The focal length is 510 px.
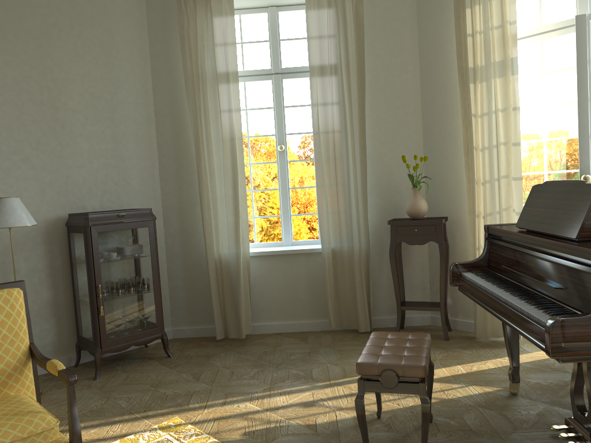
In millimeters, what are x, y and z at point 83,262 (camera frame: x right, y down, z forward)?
(-1792, 349, 4325)

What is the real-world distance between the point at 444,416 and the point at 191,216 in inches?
123

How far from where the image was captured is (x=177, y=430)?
127 inches

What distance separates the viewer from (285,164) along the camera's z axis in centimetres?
547

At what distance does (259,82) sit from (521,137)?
2670mm

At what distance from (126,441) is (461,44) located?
4098 mm

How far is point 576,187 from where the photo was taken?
100 inches

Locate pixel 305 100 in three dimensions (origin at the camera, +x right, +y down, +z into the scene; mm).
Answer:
(108, -1288, 5451)

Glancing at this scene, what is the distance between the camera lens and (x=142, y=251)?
4536mm

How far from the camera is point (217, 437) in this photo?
3.12m

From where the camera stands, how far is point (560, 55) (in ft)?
14.5

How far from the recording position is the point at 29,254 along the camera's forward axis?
14.5 ft

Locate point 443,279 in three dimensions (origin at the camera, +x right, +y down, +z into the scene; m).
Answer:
(1.35, 0.53, 4.67)

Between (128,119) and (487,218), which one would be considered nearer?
(487,218)

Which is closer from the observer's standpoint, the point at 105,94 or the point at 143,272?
the point at 143,272

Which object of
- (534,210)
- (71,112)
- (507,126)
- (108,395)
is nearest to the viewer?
(534,210)

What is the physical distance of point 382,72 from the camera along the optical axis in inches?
200

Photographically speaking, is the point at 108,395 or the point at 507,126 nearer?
the point at 108,395

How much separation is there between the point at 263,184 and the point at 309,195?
506 millimetres

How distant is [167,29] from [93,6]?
70 cm

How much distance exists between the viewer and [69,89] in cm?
463

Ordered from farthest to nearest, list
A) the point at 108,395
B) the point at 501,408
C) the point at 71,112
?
the point at 71,112 > the point at 108,395 > the point at 501,408

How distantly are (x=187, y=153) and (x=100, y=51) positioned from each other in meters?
1.23
